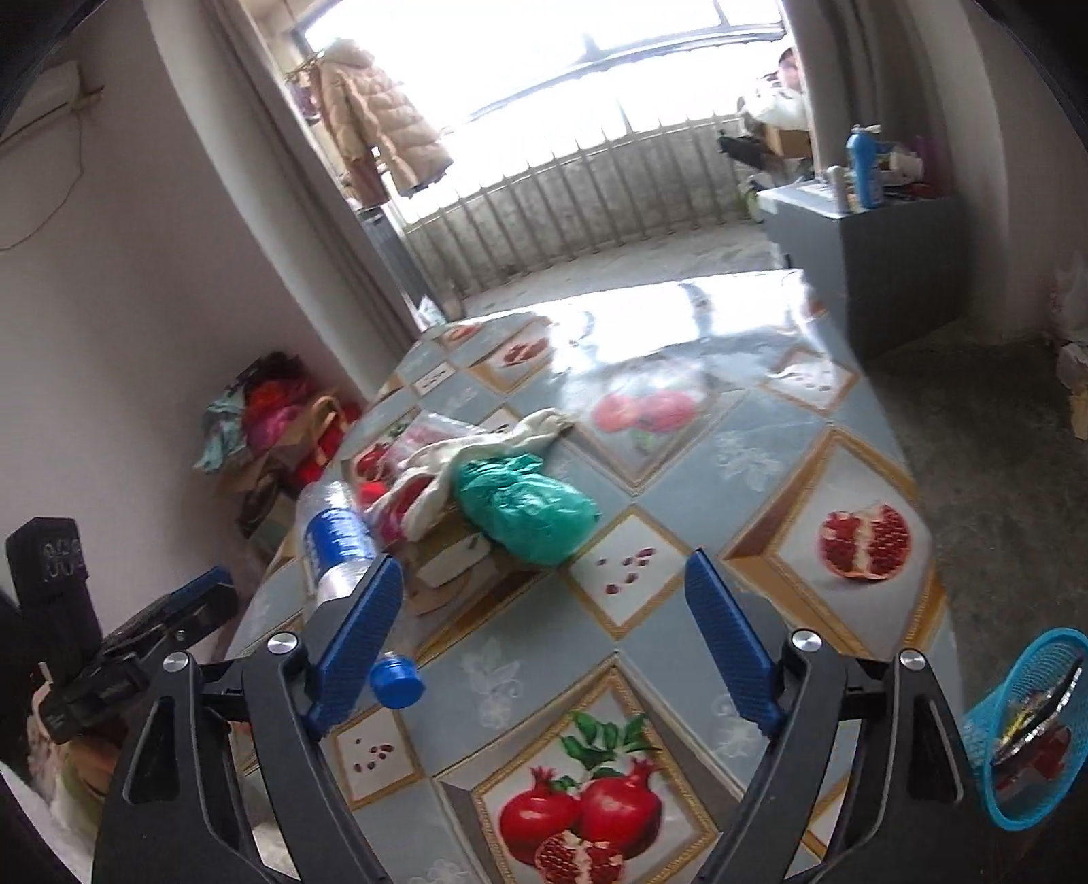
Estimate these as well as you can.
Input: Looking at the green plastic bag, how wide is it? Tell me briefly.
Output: Edge to edge, the green plastic bag spans 5.1 cm.
